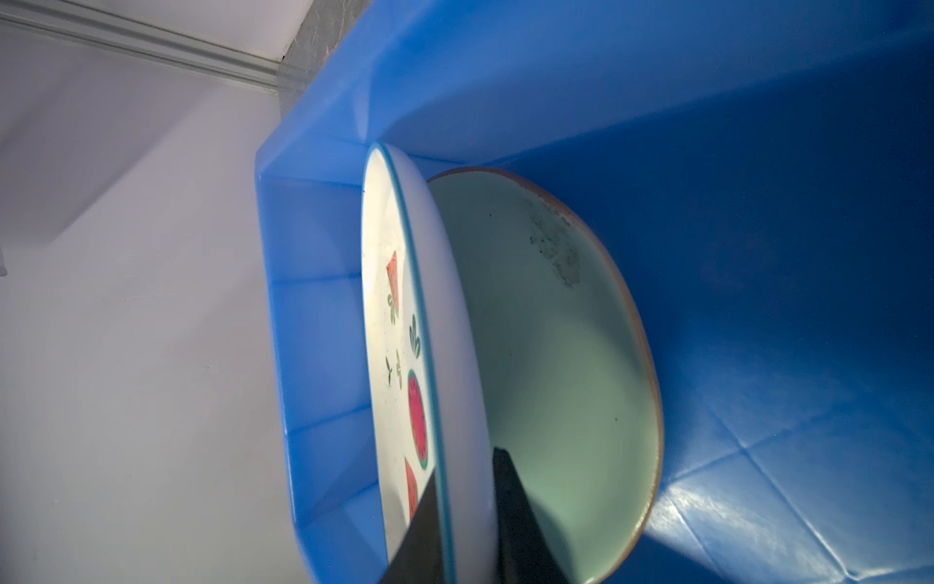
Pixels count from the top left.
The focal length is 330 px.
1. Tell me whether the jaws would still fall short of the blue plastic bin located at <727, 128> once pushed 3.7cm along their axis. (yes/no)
yes
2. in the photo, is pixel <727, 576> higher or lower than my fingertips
lower
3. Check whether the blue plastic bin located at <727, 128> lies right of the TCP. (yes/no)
yes
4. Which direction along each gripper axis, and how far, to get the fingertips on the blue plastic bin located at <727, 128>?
right 8.0cm, up 8.1cm, forward 4.8cm
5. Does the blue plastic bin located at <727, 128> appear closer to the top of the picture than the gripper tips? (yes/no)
yes
